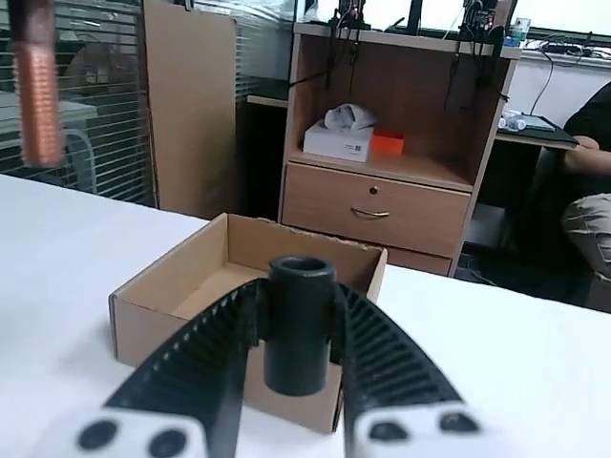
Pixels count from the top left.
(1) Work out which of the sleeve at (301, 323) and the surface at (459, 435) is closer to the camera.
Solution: the surface at (459, 435)
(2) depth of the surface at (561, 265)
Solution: 160.5 centimetres
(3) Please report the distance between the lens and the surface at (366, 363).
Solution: 9.5 centimetres
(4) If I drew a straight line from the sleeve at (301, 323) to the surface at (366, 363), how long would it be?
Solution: 3.3 centimetres
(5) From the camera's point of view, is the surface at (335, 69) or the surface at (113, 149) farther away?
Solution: the surface at (335, 69)
